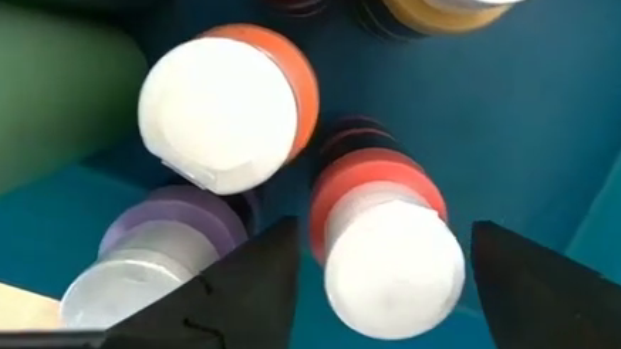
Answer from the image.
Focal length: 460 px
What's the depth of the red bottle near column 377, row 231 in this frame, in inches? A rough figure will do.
3 inches
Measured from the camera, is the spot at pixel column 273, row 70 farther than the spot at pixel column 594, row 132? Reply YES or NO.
NO
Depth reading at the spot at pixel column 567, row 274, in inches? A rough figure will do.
3 inches
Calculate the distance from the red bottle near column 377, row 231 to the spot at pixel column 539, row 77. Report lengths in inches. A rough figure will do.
5 inches
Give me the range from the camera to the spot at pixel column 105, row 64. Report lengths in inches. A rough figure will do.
5 inches
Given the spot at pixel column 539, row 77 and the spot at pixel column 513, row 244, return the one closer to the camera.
The spot at pixel column 513, row 244
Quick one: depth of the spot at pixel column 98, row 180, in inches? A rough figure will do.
7 inches
